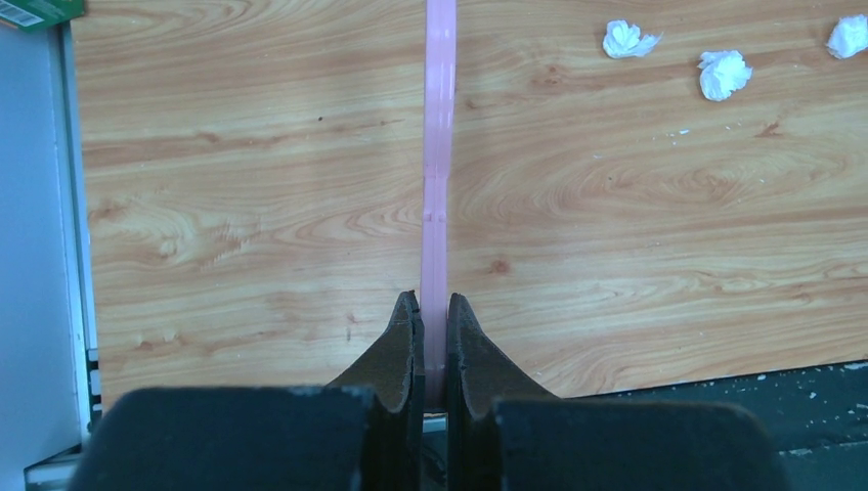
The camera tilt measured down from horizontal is 86 degrees.
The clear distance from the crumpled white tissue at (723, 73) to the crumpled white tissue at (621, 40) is 0.046m.
